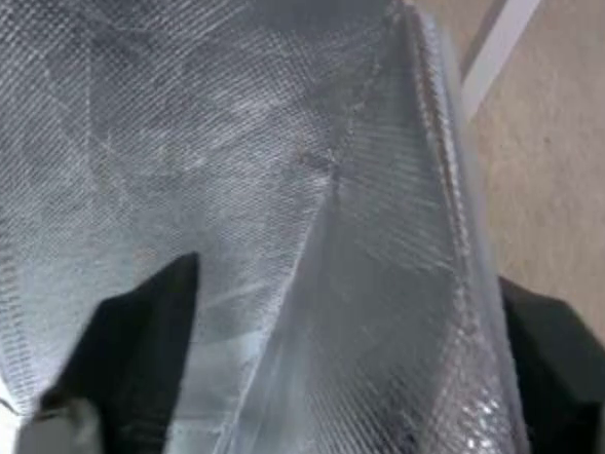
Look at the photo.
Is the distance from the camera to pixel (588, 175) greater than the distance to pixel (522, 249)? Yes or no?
yes

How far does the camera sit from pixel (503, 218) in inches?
20.9

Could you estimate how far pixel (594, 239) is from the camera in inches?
22.1

